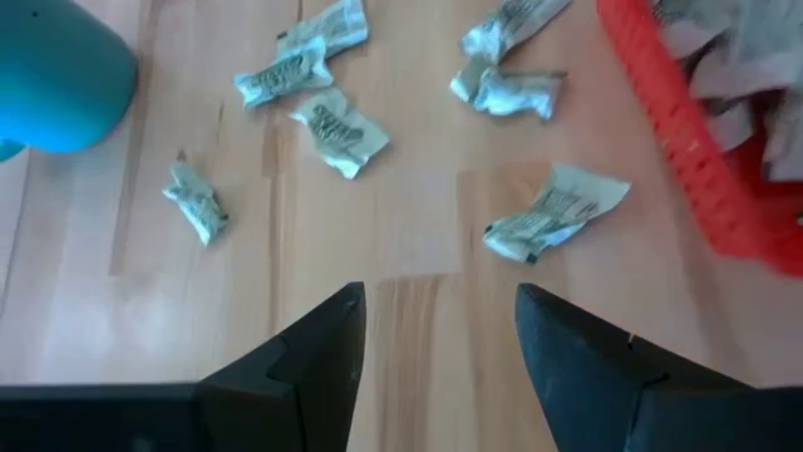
Question: Give the position of the packet in the camera frame (x forward, y left, z up), in inches.
Answer: [6.7, -2.4, 0.3]

Question: Measured from the camera, what are the coordinates of the cup along x forward, y left, z up? Please use inches.
Answer: [9.3, 8.1, 3.7]

